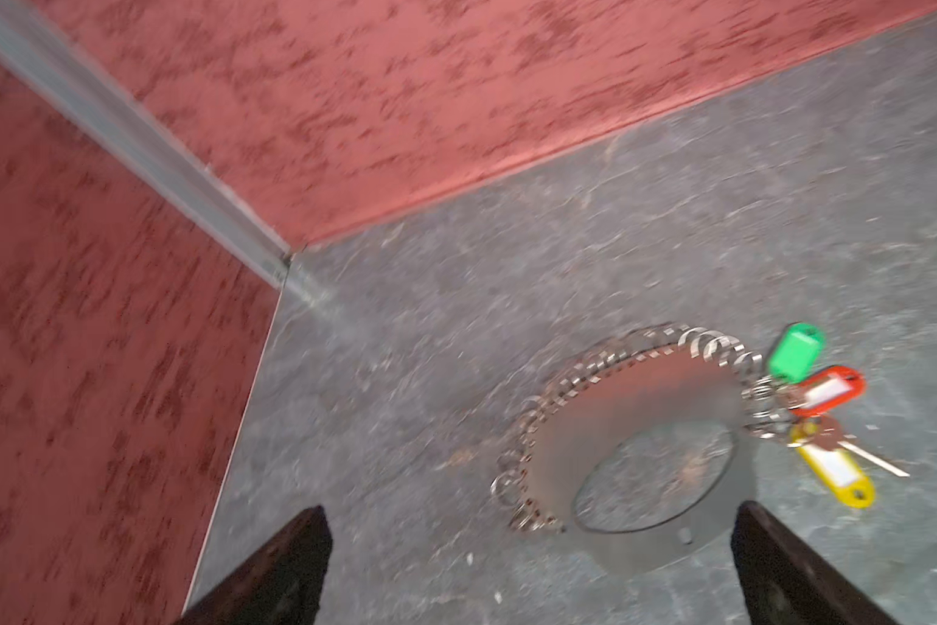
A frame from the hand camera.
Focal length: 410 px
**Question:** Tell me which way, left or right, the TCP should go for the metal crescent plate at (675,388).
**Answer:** Right

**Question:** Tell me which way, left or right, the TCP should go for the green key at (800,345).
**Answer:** Right

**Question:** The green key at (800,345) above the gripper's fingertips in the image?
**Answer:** Yes

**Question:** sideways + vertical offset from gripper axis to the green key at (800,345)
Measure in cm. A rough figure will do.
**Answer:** 19 centimetres right, 7 centimetres down

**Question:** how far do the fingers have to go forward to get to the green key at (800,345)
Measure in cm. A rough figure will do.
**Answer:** 17 centimetres

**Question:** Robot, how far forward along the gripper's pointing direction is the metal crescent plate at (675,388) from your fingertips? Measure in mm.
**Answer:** 174 millimetres

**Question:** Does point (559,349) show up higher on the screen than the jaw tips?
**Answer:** Yes

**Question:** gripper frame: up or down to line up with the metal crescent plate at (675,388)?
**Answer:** Down

